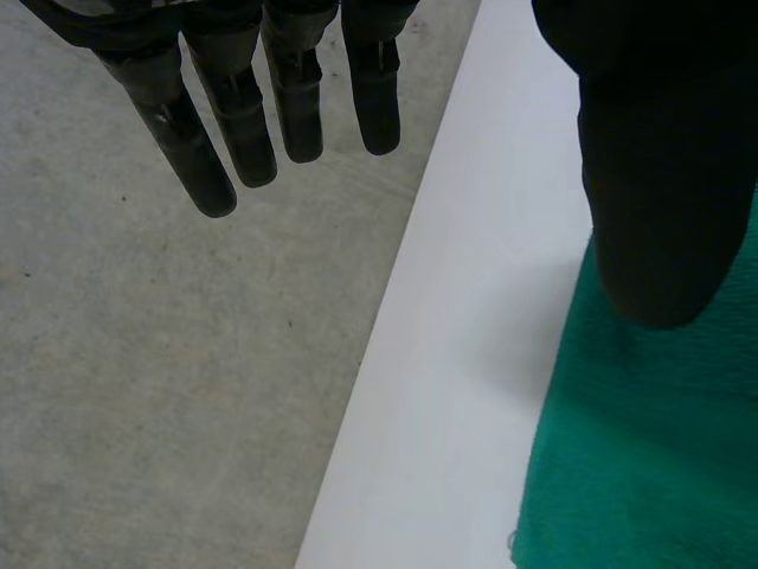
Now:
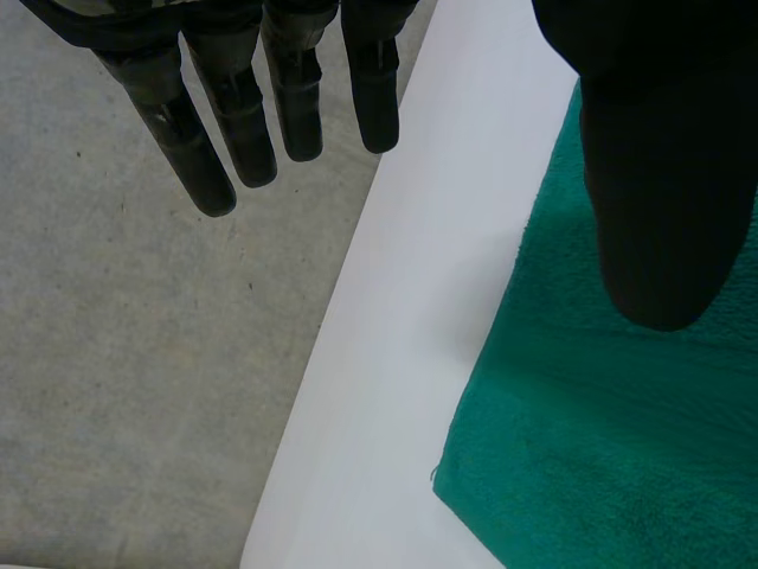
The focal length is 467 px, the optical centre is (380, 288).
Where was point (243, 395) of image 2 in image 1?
[283, 436]
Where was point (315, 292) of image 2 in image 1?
[355, 328]
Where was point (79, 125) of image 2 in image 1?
[125, 170]
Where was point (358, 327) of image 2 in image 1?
[403, 367]
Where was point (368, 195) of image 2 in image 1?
[407, 228]
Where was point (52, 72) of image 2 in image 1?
[101, 121]
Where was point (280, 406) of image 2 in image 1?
[320, 446]
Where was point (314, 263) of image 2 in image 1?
[353, 299]
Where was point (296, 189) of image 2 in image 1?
[335, 225]
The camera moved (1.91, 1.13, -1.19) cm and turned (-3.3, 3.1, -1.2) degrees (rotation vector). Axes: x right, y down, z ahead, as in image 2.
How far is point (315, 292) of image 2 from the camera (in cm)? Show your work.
Match in image 1: (355, 328)
Lens distortion: small
Without the rotation = (355, 328) rotated by (3.3, -3.1, 1.2) degrees = (329, 300)
Shift in x = 329 − 315 = 14 px
Pixels from centre = 329 − 380 = -51 px
Depth = (focal length × move right − pixels from centre × move ahead) / shift = (467 × 1.91 − (-51) × (-1.19)) / 14 = (891.97 − 60.69) / 14 = 831.28 / 14 = 59.4 cm
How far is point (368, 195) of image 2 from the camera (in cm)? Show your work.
Match in image 1: (407, 228)
Lens distortion: small
Without the rotation = (407, 228) rotated by (3.3, -3.1, 1.2) degrees = (383, 201)
Shift in x = 383 − 368 = 15 px
Pixels from centre = 383 − 380 = 3 px
Depth = (focal length × move right − pixels from centre × move ahead) / shift = (467 × 1.91 − 3 × (-1.19)) / 15 = (891.97 − (-3.57)) / 15 = 895.54 / 15 = 59.7 cm
